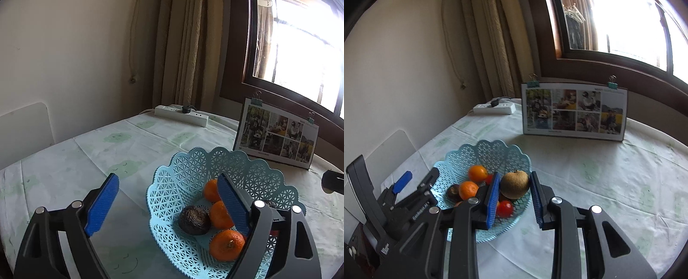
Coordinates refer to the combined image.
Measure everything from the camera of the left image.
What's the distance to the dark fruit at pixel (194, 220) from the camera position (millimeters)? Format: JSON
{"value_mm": 143}
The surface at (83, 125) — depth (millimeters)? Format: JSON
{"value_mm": 588}
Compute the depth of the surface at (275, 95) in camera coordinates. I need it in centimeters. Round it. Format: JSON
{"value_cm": 61}
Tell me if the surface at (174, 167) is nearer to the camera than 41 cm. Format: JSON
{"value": true}
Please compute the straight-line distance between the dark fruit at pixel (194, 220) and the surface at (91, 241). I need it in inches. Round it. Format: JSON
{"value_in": 5}
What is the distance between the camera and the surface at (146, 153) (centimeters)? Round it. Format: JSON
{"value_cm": 29}
